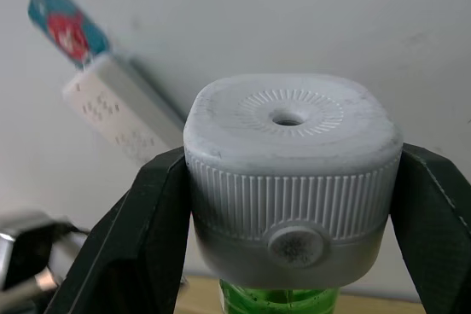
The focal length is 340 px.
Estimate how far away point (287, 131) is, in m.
0.08
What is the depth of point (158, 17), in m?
0.25
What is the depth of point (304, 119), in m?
0.09
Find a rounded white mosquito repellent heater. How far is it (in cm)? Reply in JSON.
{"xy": [291, 171], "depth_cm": 6.9}
